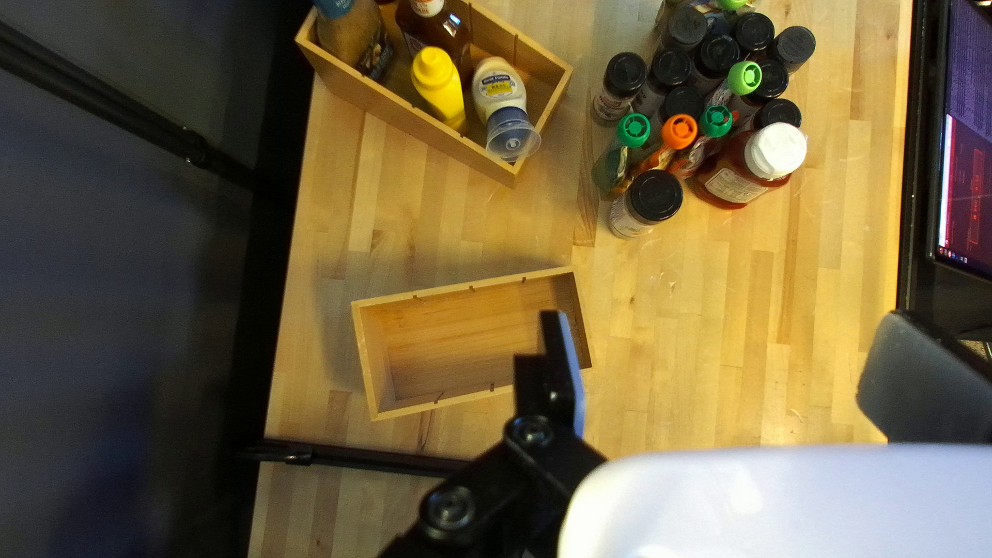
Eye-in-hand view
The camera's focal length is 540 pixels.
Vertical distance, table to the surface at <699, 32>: 111 millimetres
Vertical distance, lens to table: 681 millimetres
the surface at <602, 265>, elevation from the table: 0 millimetres
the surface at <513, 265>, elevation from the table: 0 millimetres
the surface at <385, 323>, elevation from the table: 15 millimetres
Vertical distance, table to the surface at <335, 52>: 118 millimetres
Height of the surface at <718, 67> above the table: 104 millimetres
